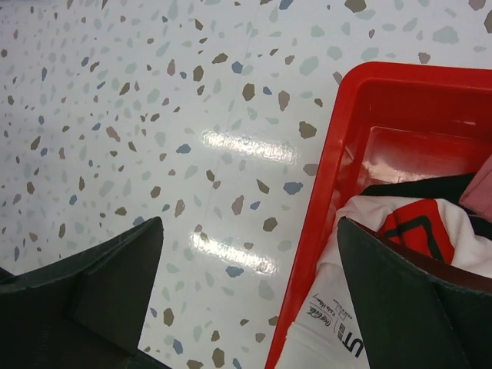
### If the red plastic tray at <407, 122> stays put, which way does the cloth at <325, 336> go to reach it, right or left?
right

### Say whether the red plastic tray at <407, 122> appears up or down from the cloth at <325, 336> in the image.
up

### Along the gripper's pointing axis, does a displacement of 60 mm bring the fingertips beyond the plane level with the red plastic tray at <407, 122>?
no

